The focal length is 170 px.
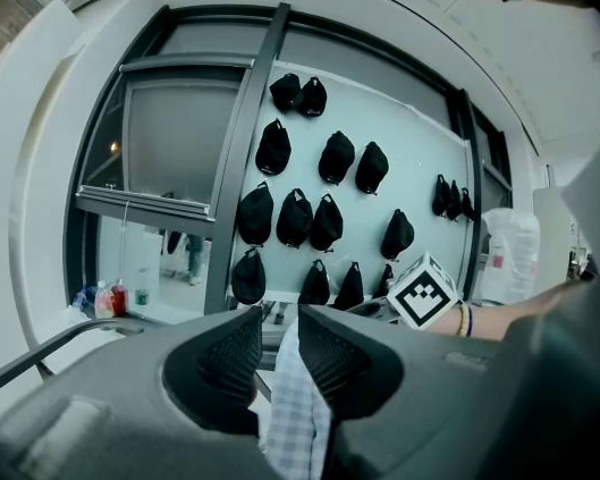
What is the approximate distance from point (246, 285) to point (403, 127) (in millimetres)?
1255

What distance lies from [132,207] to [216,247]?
17.51 inches

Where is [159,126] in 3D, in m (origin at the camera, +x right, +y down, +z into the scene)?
(-0.799, -0.640, 0.662)

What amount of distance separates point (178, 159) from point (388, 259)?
1.295 m

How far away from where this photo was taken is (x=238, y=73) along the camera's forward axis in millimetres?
591

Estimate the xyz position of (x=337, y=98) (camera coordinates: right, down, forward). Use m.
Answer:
(0.229, -0.778, 0.765)

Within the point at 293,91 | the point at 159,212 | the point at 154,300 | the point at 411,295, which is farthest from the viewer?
the point at 154,300

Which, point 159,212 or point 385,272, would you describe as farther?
point 385,272

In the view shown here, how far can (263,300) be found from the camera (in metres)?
0.787

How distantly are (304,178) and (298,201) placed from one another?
0.137 meters

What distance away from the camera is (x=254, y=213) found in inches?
24.94

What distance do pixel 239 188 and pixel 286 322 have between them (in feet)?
2.227

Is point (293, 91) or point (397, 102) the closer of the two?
point (293, 91)

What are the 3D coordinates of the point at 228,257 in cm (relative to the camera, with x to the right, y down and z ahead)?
(-27.3, 6.9, 62.6)

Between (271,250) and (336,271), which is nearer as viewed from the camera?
(271,250)

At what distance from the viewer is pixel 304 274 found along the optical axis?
81.6 centimetres

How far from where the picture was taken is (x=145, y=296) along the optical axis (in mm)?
788

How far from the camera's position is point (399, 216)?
83.5 cm

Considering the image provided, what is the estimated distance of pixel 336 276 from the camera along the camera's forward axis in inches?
33.64

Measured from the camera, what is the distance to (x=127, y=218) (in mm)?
536

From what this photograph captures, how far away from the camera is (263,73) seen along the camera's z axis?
56.3 cm

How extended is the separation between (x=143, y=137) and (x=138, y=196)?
1.640ft

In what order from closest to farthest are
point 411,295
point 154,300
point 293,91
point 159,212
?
point 411,295 → point 159,212 → point 293,91 → point 154,300
